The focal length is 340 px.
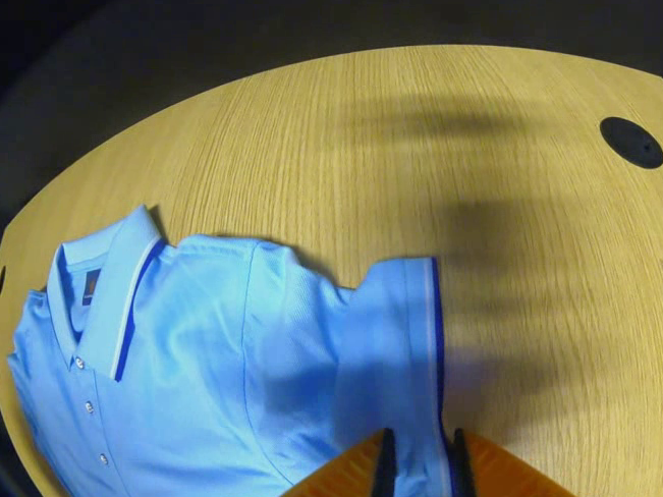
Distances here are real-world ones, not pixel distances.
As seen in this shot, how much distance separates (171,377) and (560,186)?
0.818 ft

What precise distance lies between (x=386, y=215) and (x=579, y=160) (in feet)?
0.408

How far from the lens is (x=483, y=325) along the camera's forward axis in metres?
0.126

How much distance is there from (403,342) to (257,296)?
78 millimetres

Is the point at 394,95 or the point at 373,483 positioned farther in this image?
the point at 394,95

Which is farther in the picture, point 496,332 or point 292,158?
point 292,158

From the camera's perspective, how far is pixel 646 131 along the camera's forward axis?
0.144 m

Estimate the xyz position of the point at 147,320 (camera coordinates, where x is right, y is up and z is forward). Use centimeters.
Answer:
(-12.0, -4.3, 17.9)

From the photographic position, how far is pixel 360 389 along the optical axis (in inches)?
5.01

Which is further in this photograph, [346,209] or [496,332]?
[346,209]

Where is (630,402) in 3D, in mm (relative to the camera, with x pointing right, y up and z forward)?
(135, -78, 86)

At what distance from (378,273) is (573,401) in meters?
0.114

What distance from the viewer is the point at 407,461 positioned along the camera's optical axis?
107mm

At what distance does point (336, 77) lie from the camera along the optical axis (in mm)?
230

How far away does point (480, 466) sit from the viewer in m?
0.080

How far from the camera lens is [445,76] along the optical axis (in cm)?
20.4

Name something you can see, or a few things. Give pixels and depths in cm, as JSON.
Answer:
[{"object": "sleeve", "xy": [399, 349], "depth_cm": 12.8}, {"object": "light blue polo shirt", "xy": [192, 381], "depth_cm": 15.5}]

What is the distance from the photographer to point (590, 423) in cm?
9.0
